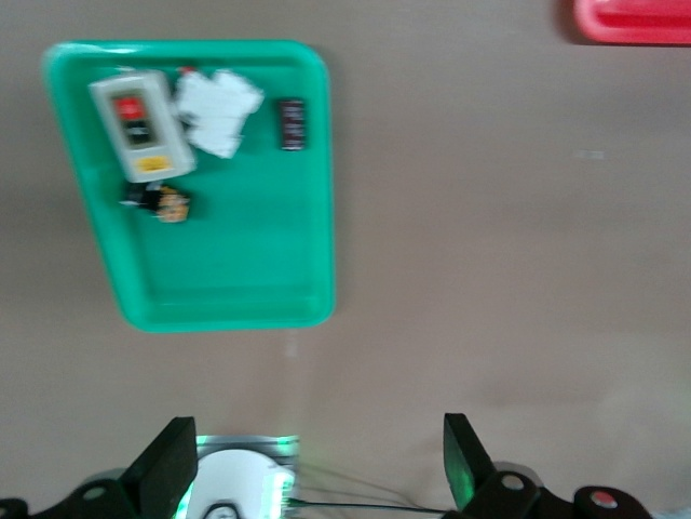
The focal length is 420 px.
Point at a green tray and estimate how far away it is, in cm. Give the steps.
Pixel: (248, 264)
Edge pixels: (185, 41), (193, 330)
Apparent size = sqrt((193 - 185)^2 + (330 - 41)^2) = 289 px
Actual size: about 33.3 cm
Distance = focal length * actual size / apparent size = 420 * 33.3 / 289 = 48.4 cm
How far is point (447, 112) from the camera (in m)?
0.457
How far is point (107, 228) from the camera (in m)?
0.467
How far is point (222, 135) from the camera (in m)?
0.420
